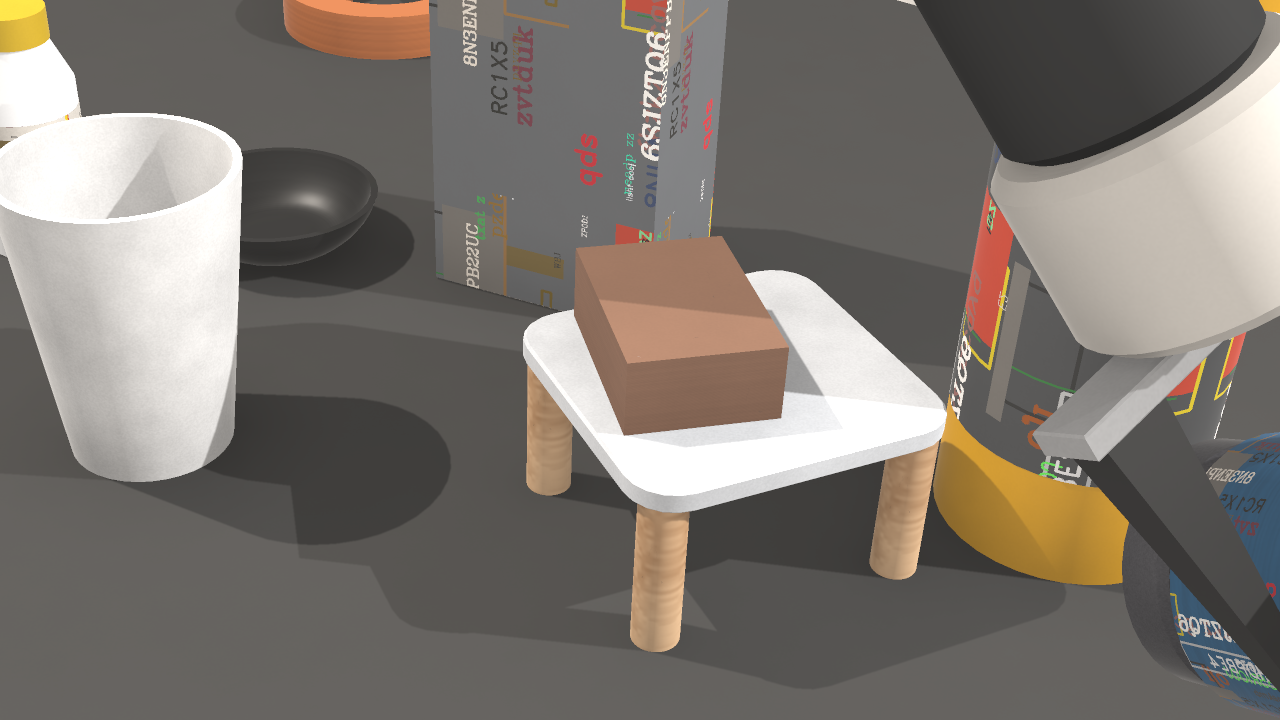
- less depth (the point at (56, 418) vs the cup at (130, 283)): The cup at (130, 283)
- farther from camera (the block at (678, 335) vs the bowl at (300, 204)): The bowl
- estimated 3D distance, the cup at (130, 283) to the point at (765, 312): 19.8 cm
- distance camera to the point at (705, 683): 48.8 cm
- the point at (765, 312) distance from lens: 49.9 cm
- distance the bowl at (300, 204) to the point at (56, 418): 17.3 cm
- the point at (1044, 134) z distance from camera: 28.9 cm
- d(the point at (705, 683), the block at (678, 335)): 10.5 cm
